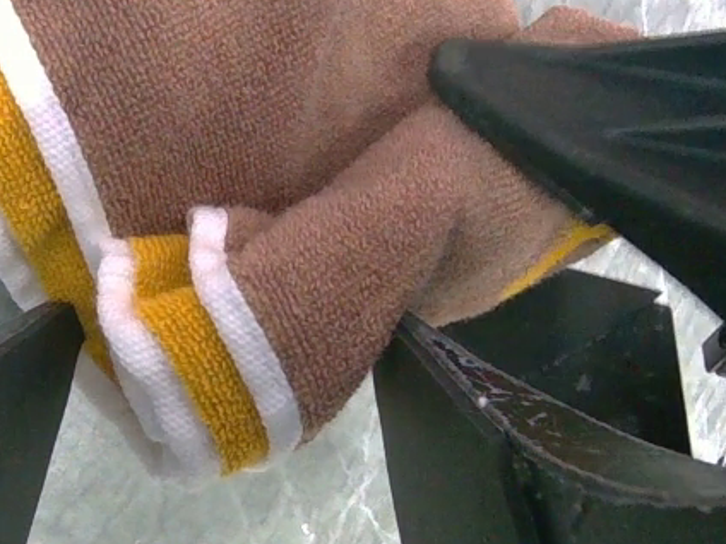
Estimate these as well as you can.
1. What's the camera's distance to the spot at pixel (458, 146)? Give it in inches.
5.4 in
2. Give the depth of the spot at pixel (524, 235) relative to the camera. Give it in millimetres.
141 mm
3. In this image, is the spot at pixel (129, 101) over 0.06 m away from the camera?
Yes
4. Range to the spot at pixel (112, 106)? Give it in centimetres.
11.8 cm
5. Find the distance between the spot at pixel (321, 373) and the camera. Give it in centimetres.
12.4 cm
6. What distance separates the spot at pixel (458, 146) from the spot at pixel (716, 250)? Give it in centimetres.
4.4 cm
